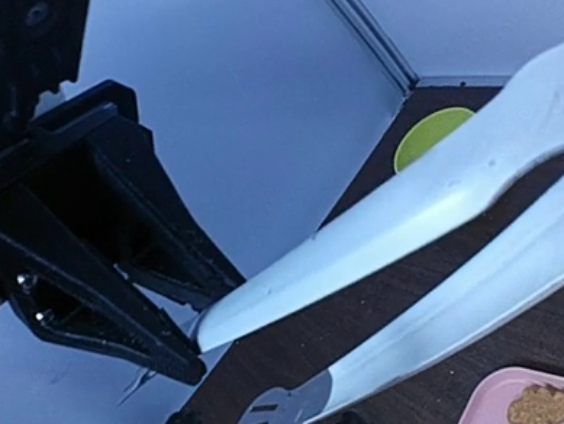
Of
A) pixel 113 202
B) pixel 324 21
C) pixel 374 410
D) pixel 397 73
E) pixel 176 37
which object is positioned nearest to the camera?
pixel 113 202

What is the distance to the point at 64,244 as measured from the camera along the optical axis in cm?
13.4

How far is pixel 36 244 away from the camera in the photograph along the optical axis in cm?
13.0

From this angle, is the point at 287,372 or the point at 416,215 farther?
the point at 287,372

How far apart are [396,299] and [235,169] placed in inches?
11.18

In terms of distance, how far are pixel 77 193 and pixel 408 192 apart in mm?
130

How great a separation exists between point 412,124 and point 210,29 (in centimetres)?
30.8

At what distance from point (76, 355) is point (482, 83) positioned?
664mm

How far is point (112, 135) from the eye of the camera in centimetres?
16.1

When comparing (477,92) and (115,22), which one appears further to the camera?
(477,92)

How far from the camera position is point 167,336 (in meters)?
0.132

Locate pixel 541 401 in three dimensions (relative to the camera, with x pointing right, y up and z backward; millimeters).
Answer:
(198, -147, -323)

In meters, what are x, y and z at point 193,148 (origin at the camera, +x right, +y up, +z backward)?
(-0.114, 0.081, -0.626)

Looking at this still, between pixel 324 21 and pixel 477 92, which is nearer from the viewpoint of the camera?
pixel 477 92

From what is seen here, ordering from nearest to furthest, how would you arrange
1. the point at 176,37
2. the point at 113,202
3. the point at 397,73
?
the point at 113,202
the point at 176,37
the point at 397,73

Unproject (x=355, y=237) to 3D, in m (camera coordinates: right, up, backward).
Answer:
(0.012, -0.004, -0.078)

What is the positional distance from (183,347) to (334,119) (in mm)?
627

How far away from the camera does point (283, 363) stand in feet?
1.833

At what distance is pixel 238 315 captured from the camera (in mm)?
111

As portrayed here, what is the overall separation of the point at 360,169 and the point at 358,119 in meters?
0.095

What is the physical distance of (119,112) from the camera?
0.595ft

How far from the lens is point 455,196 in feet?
0.197

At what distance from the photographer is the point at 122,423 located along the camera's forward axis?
658 millimetres
